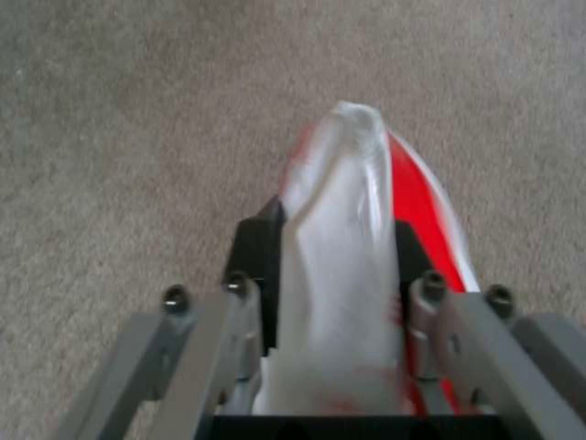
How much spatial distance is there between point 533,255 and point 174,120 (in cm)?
22.2

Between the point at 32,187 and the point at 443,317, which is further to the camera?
the point at 32,187

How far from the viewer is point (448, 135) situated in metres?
0.194

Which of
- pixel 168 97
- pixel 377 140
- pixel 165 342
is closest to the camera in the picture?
pixel 165 342

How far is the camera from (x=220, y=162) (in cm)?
17.2

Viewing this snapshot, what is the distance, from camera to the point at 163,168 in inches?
6.58

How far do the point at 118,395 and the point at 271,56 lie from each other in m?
0.174

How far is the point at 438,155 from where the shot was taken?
0.620ft

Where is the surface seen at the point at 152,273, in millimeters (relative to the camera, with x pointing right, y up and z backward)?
(-72, -21, -151)

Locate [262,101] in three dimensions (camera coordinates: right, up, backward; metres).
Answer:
(-0.019, 0.055, -0.186)

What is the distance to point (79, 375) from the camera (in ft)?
0.443

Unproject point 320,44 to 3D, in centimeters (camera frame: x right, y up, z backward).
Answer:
(1.9, 8.9, -20.3)

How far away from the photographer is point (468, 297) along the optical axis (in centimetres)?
8.0

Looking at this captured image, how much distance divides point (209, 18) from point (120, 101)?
0.232ft

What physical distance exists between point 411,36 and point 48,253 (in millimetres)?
246

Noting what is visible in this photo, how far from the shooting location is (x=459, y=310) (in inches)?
3.01

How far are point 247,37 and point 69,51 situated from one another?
0.357ft

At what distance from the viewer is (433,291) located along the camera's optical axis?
0.287ft

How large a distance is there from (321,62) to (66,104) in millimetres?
156

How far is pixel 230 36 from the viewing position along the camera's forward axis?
19.6cm

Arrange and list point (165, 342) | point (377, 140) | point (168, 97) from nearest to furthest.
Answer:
point (165, 342), point (377, 140), point (168, 97)

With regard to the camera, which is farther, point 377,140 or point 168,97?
point 168,97

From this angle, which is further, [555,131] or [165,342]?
[555,131]
